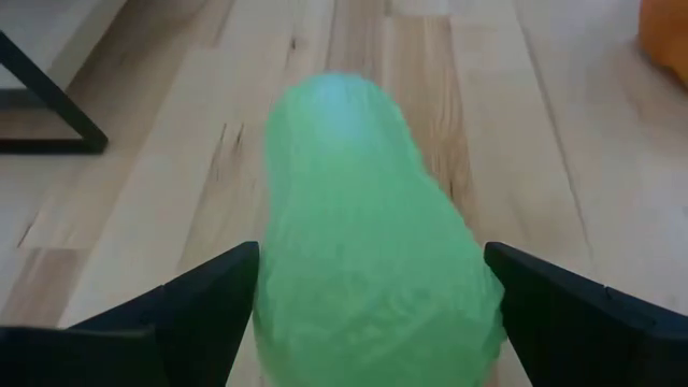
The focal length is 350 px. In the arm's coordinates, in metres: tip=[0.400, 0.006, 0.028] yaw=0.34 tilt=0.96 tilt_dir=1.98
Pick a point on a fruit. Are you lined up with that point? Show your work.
Fruit: at (371, 259)
Spot straight below the gripper: (378, 257)
Error right in the image ≈ -0.002 m
Error up in the image ≈ -0.011 m
Image right, in the arm's axes = (cos(yaw), sin(yaw)) = (cos(0.34), sin(0.34)) = (0.943, 0.333)
Image up, in the arm's axes = (-sin(yaw), cos(yaw)) = (-0.333, 0.943)
Move = error right × image right + error up × image up = -0.002 × (0.943, 0.333) + (-0.011) × (-0.333, 0.943) = (0.002, -0.011) m
Goal = tip + move = (0.400, 0.006) + (0.002, -0.011) = (0.402, -0.005) m
Distance to move = √(0.002² + (-0.011)²) = 0.011 m
Lined up (within 0.02 m)? 0.011 < 0.02, so yes
